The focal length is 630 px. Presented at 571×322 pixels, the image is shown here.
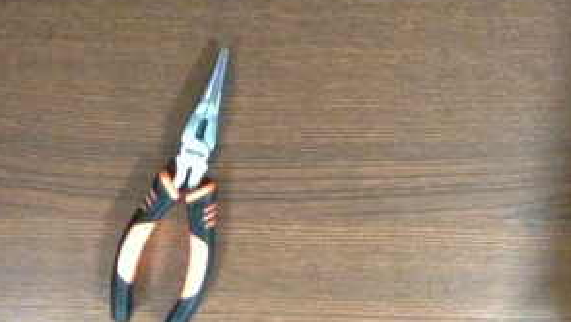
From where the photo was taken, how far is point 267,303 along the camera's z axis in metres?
0.376

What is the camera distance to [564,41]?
1.178 feet

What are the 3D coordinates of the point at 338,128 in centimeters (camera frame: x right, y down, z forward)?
(3.1, -1.9, 36.5)

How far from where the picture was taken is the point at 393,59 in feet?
1.185

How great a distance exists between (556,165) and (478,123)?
5.3 centimetres

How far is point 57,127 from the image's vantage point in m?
0.367

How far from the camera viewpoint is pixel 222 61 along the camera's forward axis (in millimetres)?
355

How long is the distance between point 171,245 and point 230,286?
0.042m

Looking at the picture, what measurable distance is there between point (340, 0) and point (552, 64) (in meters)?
0.129

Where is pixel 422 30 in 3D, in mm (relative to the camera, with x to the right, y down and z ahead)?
(79, -76, 359)

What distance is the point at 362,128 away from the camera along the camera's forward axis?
365 millimetres

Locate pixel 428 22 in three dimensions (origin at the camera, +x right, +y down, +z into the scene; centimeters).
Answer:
(8.3, -8.0, 35.9)

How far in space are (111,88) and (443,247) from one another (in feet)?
0.703

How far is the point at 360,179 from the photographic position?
0.368m

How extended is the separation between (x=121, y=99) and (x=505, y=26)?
0.226 metres

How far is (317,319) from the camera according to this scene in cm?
37.6

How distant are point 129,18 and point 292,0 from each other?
94 millimetres

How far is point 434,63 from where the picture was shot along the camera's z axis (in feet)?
1.185
